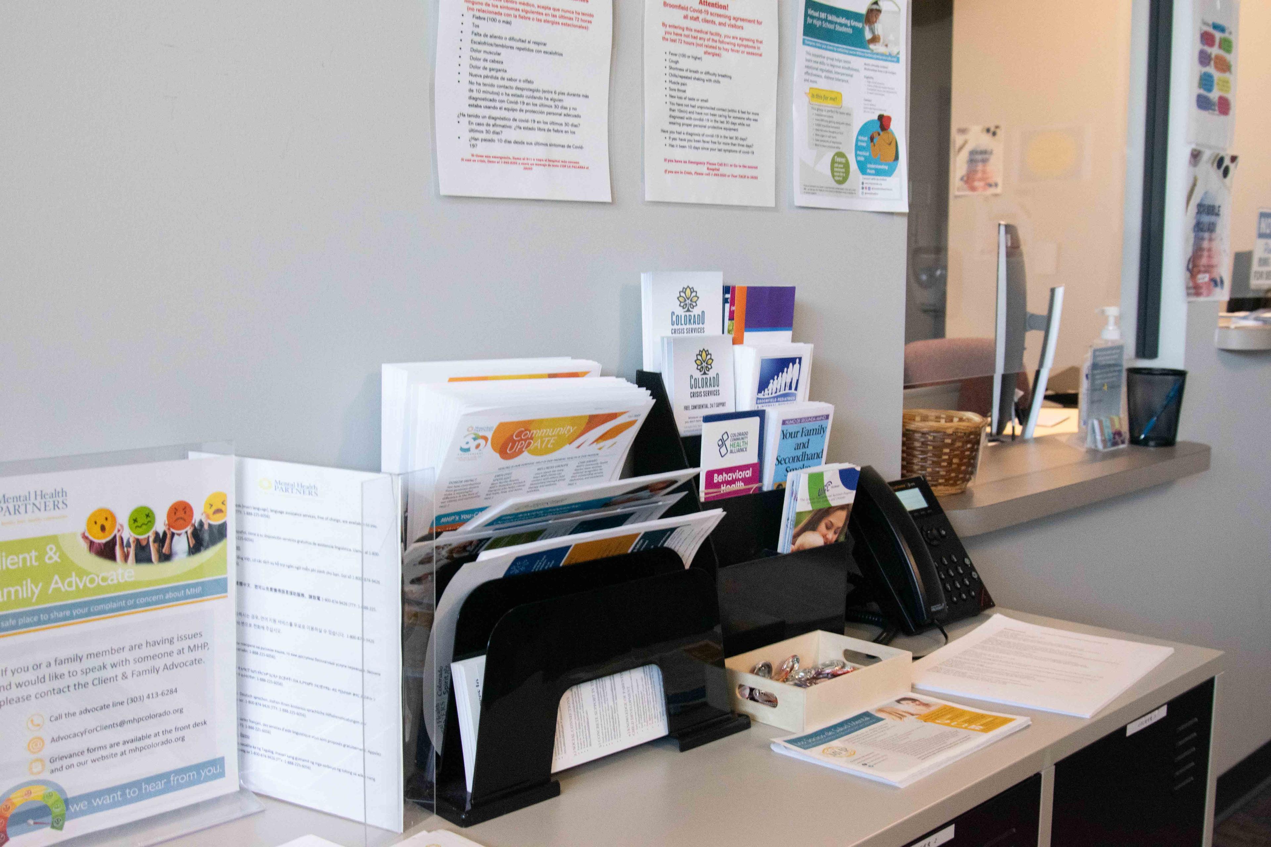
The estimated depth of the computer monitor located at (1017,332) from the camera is 2.3 meters.
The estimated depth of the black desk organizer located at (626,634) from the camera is 1.2 meters.
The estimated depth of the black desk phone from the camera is 1.6 meters.
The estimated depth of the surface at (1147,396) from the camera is 2.4 meters.
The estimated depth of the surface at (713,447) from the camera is 1.4 meters.
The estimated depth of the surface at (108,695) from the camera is 1.1 meters.
